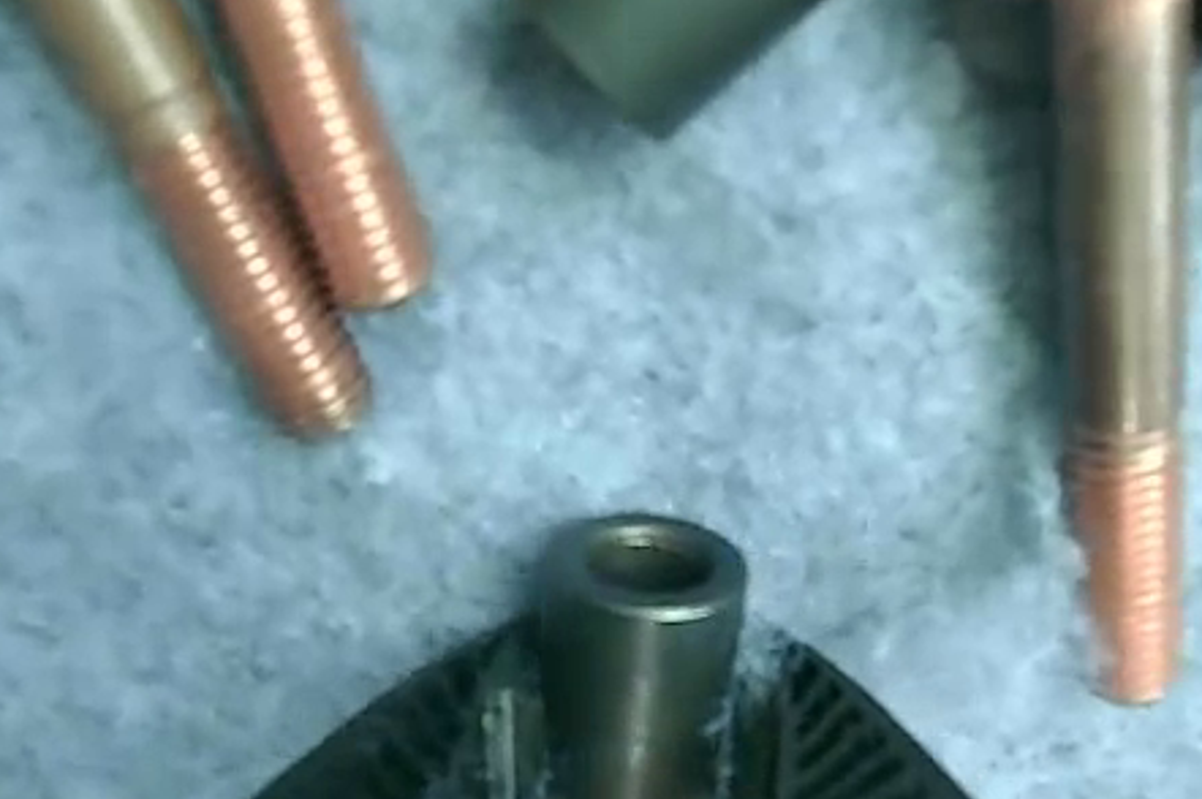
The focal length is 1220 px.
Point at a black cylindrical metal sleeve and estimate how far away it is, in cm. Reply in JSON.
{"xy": [637, 623], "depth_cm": 10.1}
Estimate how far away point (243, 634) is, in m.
0.120
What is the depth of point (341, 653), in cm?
12.1
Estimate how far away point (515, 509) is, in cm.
11.4
